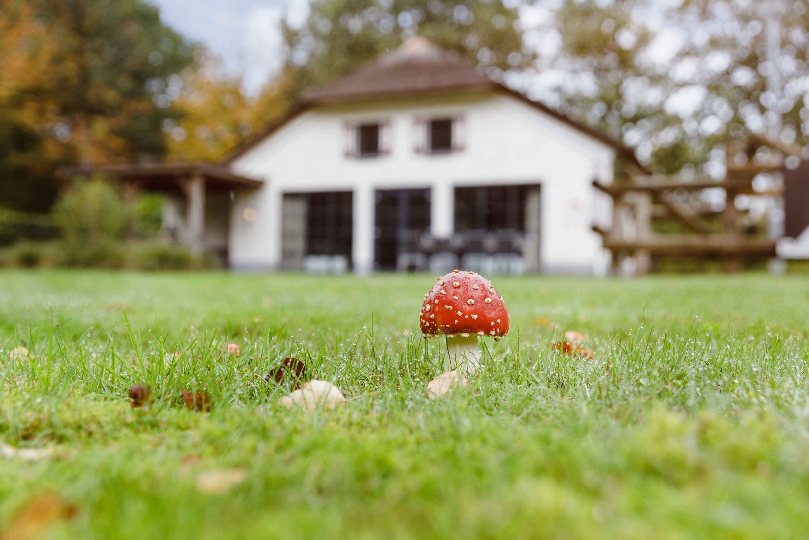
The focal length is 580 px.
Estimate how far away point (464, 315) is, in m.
1.863
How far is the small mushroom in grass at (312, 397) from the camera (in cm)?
163.5
